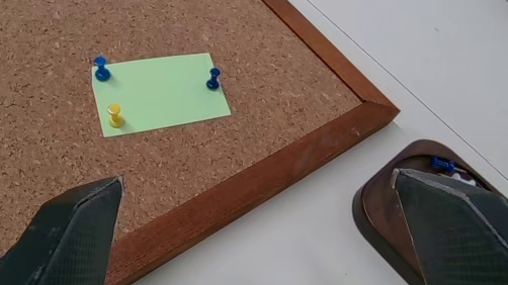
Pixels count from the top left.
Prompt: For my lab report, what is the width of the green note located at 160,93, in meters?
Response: 0.065 m

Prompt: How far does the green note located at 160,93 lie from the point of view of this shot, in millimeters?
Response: 235 mm

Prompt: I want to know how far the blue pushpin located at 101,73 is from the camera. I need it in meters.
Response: 0.230 m

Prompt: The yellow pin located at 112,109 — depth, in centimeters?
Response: 20.8 cm

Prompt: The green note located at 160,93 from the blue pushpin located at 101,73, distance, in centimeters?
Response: 3.6 cm

